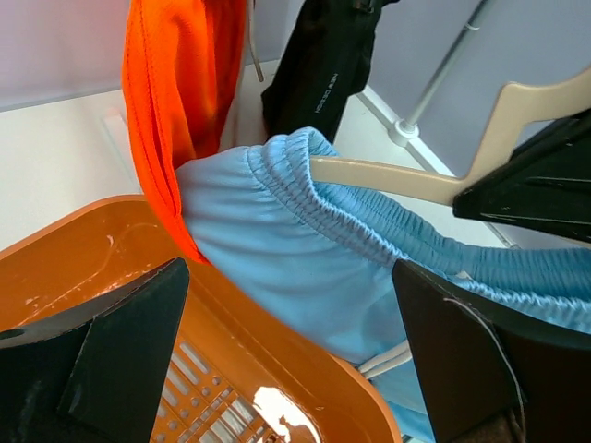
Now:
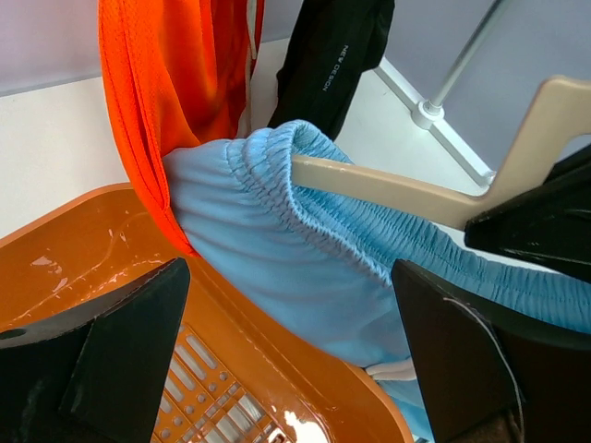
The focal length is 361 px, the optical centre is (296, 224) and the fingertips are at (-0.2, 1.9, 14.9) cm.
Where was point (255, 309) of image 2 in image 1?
[256, 310]
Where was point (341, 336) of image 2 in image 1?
[342, 328]
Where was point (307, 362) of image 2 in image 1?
[298, 362]
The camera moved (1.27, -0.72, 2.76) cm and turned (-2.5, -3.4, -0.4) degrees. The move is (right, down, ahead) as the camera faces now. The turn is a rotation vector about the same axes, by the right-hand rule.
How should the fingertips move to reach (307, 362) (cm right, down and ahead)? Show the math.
In image 1: (298, 362)
Lens distortion: small
With the camera's turn undone = (298, 362) rotated by (2.5, 3.4, 0.4) degrees = (318, 345)
Disparity in y = 345 - 362 = -17 px
Pixels from centre = 345 - 224 = 121 px
Depth = (focal length * move down - pixels from centre * move ahead) / disparity = (361 * (-0.72) - 121 * 2.76) / (-17) = (-259.92 - 333.96) / (-17) = -593.88 / (-17) = 34.9 cm
Right of the camera = (x - centre x) * depth / focal length = (307 - 296) * 34.9 / 361 = 1.1 cm
Down from the camera = (y - centre y) * depth / focal length = (362 - 224) * 34.9 / 361 = 13.3 cm
From the fingertips = (right, down, depth) - fingertips = (1.1, 13.3, 34.9) - (-0.2, 1.9, 14.9) = (1.3, 11.4, 20.0) cm
Between the fingers? no
